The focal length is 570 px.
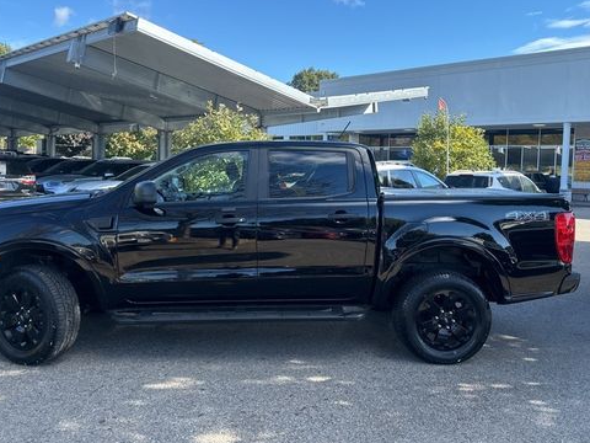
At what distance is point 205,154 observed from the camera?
5.00m

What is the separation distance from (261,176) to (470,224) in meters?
1.84

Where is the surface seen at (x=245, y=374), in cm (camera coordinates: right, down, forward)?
(-41, 124, 469)

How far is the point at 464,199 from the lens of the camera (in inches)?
197

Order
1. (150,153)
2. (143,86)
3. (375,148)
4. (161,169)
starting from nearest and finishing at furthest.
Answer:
(161,169), (143,86), (375,148), (150,153)

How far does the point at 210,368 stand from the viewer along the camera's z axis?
479 centimetres

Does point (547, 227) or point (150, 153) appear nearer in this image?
point (547, 227)

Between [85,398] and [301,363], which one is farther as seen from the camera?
[301,363]

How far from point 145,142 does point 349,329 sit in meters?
39.6

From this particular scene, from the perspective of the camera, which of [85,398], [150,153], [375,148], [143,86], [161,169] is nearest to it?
[85,398]

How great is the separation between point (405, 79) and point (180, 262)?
93.9ft

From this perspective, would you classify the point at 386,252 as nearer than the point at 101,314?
Yes

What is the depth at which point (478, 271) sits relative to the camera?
5.20m

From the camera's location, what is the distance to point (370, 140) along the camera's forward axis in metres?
35.9

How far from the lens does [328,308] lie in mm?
4993

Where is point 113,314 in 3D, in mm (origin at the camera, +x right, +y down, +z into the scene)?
(-1524, 777, 4791)

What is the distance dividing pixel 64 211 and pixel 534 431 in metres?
3.87

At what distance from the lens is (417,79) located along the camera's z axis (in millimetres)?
30793

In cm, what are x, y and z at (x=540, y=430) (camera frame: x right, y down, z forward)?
(160, 136, 386)

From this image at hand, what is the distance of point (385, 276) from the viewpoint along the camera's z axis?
4920 millimetres

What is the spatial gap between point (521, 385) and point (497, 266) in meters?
0.99

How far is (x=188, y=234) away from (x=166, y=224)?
0.20 metres

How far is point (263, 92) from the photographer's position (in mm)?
17704
